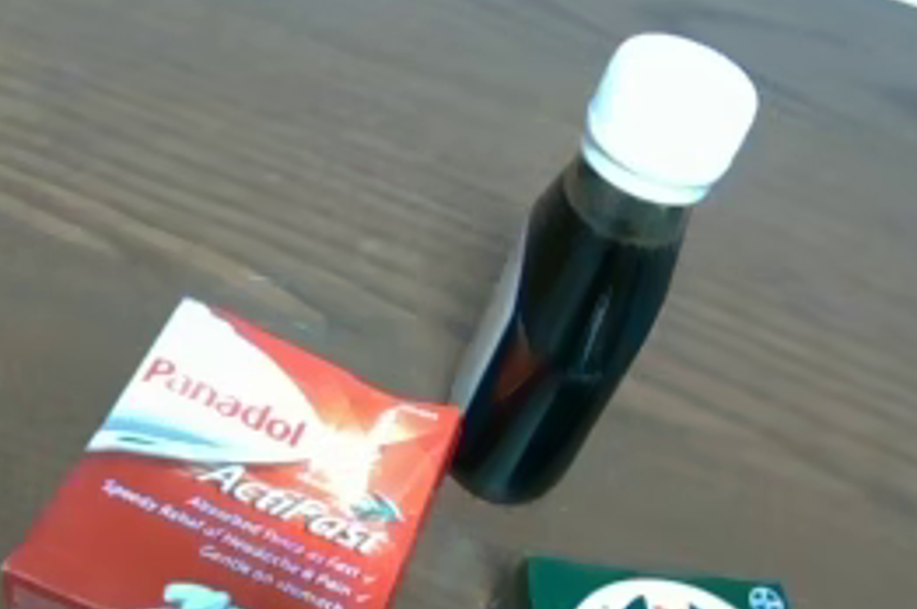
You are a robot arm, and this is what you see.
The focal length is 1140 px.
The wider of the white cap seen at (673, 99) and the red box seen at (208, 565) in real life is the red box.
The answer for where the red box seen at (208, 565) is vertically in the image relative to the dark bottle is down.
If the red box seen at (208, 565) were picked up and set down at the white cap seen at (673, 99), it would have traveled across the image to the right.
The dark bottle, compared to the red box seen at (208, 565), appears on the right side in the image.
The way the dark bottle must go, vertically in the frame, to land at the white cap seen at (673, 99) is up.
